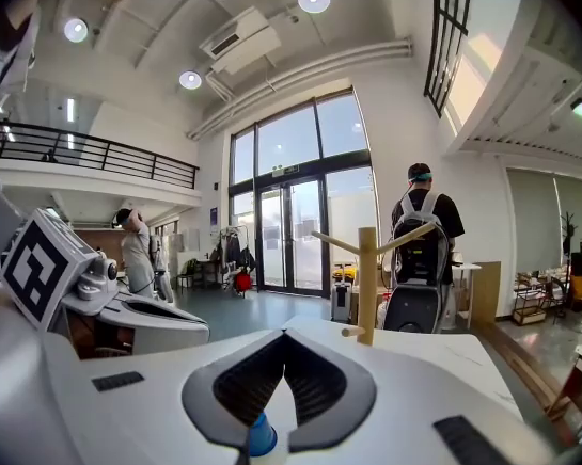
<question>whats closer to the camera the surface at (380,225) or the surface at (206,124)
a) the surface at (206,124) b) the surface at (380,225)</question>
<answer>b</answer>
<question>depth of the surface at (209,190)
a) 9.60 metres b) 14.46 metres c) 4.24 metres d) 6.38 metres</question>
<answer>c</answer>
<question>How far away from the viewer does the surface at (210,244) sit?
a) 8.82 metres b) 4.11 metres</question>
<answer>b</answer>
